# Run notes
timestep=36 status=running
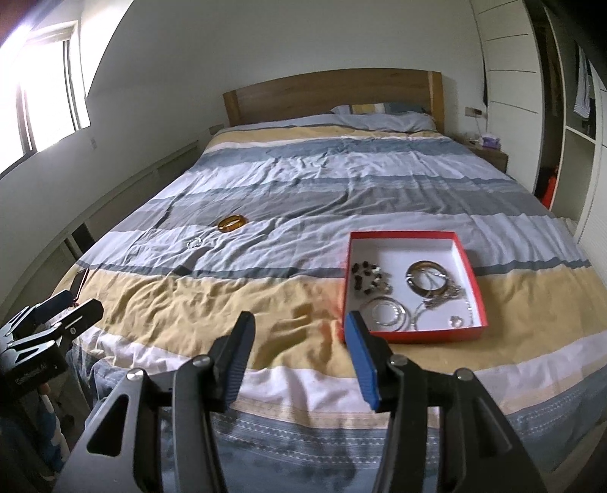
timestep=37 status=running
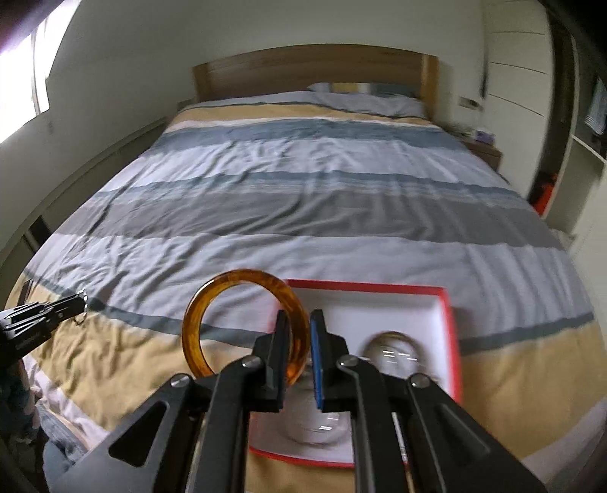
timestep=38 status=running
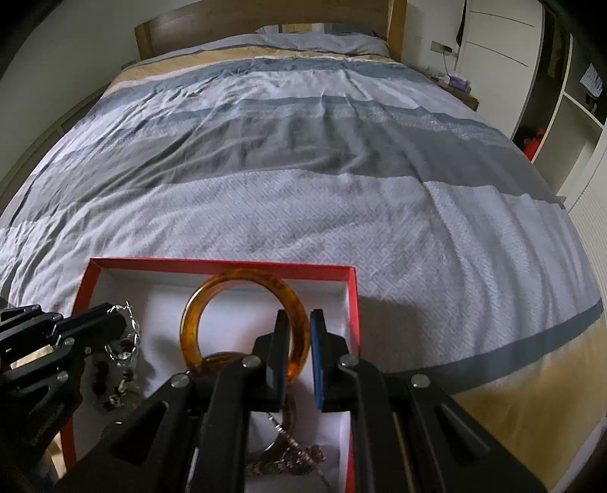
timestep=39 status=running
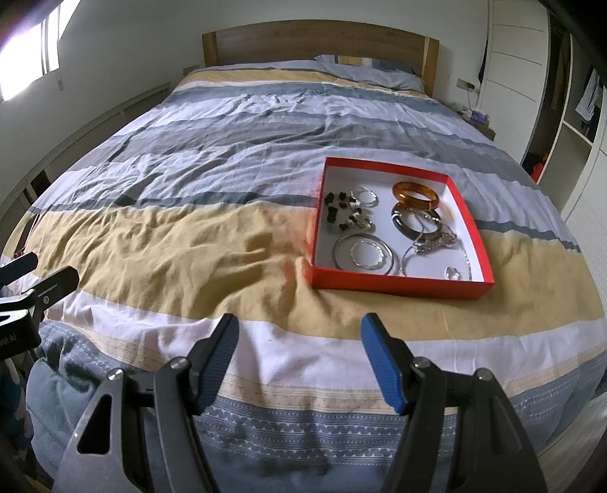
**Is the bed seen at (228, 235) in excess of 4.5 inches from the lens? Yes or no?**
yes

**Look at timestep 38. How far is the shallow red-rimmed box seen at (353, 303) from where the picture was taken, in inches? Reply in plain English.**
It's roughly 5 inches from the lens.

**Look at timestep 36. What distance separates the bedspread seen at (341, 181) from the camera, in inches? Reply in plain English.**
That's 27 inches.

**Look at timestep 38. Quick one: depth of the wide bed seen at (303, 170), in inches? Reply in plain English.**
Somewhere near 9 inches.

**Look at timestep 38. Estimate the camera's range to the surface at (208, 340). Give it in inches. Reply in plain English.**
5 inches from the camera.

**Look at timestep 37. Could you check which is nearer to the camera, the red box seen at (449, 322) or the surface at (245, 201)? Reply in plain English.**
The red box seen at (449, 322) sits closer.

